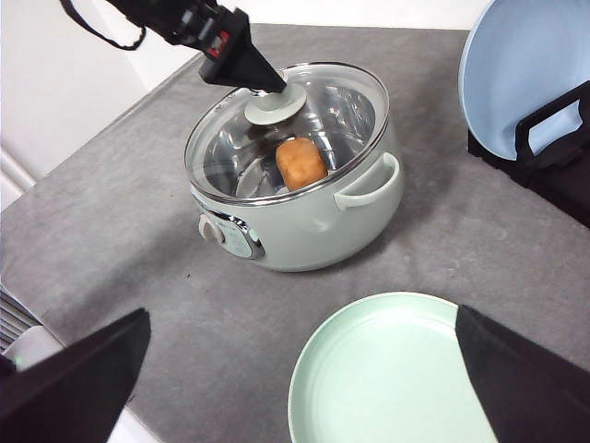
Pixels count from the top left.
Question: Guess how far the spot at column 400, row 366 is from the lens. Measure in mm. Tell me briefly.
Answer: Depth: 388 mm.

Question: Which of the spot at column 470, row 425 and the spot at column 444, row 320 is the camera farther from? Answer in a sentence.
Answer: That would be the spot at column 444, row 320.

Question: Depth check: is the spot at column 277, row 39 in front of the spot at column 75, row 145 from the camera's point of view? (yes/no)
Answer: yes

